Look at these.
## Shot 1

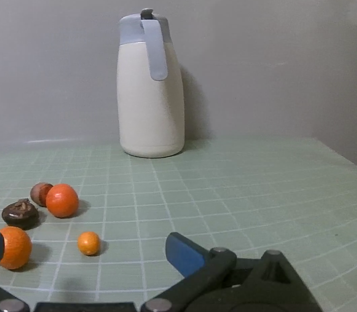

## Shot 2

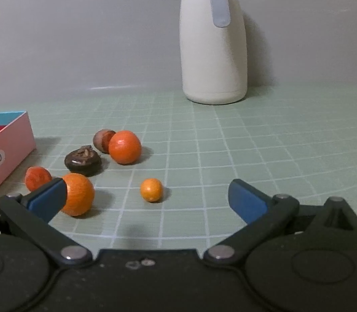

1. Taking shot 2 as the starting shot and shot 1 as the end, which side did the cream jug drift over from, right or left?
Right
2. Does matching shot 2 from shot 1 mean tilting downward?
Yes
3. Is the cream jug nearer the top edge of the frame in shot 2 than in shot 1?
Yes
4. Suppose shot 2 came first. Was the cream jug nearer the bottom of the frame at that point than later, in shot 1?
No
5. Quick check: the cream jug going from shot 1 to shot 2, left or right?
Right
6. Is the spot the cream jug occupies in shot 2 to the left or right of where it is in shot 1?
Right
